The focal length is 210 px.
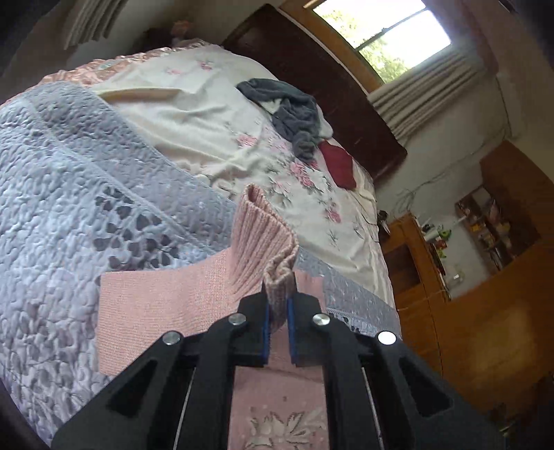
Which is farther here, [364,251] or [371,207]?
[371,207]

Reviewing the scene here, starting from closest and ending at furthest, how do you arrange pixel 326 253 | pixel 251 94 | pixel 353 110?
pixel 326 253 → pixel 251 94 → pixel 353 110

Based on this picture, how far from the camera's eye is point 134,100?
0.402 meters

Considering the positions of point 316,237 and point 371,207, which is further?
point 371,207

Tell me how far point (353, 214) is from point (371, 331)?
66.7 centimetres

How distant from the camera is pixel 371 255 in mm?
1058

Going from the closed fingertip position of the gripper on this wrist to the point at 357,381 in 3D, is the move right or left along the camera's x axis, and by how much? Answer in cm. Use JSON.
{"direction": "right", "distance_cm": 2.4}

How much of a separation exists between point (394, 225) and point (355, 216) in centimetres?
149.3

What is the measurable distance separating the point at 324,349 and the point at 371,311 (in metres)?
0.820

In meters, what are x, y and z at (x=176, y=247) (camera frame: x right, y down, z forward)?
(-0.185, 0.037, 0.357)

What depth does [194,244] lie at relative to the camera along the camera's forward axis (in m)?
0.393

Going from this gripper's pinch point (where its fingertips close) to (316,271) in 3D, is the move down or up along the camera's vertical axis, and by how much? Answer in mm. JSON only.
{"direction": "down", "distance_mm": 106}

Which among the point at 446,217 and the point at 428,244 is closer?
the point at 428,244

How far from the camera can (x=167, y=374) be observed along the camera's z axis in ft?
0.152

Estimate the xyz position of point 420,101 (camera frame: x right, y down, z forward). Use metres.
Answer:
(1.208, -1.060, 1.263)

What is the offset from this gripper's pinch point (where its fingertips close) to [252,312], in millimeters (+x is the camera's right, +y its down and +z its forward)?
(-11, 1, -46)

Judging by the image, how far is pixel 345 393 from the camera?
0.145ft

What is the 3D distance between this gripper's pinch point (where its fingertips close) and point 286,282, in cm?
3.2

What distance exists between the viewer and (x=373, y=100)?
1.345 m

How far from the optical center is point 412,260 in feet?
6.415

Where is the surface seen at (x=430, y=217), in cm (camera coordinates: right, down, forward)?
(194.6, -12.6, 220.5)

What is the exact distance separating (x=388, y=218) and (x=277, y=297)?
2.546 meters

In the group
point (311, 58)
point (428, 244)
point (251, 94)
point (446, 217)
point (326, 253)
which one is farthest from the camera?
point (446, 217)

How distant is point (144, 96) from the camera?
420mm

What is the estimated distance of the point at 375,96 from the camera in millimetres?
1313

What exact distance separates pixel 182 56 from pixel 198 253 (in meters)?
0.947

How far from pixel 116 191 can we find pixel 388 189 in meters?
2.323
